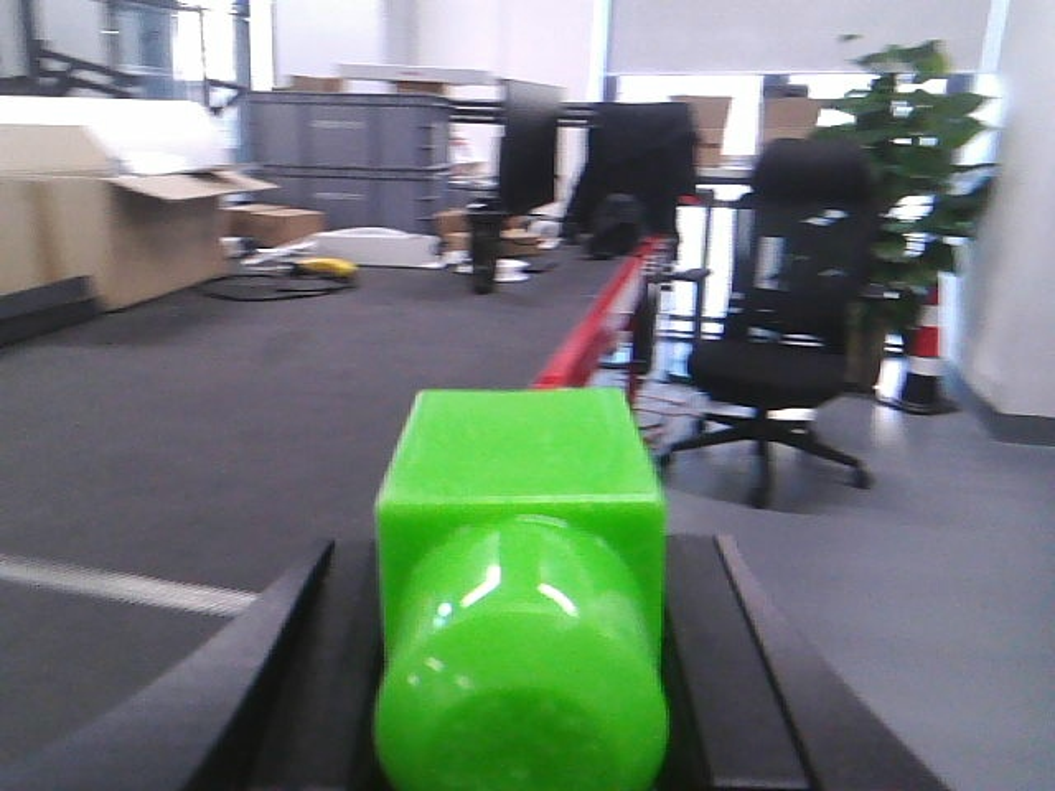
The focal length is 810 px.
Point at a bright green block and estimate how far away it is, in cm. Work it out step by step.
Pixel: (521, 498)
Edges: (383, 589), (661, 589)
Apparent span = 661 - 383 = 278 px
Physical span ~ 3.1 cm
Depth = focal length * physical span / apparent span = 810 * 3.1 / 278 = 9.0 cm
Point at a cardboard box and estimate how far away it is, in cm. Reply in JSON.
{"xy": [111, 193], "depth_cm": 145.8}
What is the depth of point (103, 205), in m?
1.447
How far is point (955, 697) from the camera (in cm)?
213.0
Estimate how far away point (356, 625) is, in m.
0.086
